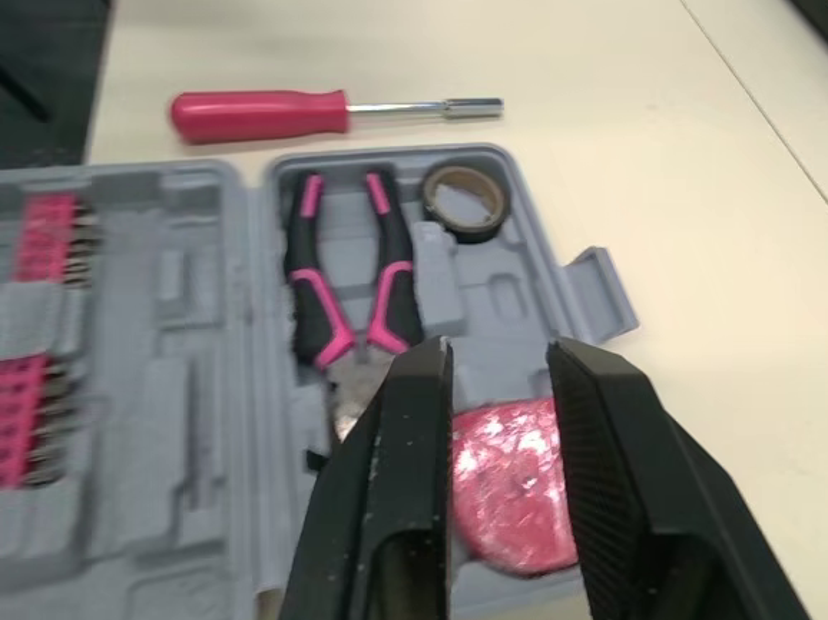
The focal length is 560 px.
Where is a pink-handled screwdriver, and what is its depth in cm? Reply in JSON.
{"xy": [205, 116], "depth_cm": 27.4}
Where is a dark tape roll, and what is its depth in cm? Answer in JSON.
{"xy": [463, 178], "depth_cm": 27.4}
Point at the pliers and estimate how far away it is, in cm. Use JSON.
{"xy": [323, 334], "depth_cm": 21.1}
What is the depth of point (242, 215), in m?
0.239
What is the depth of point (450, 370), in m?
0.086
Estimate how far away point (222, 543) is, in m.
0.173
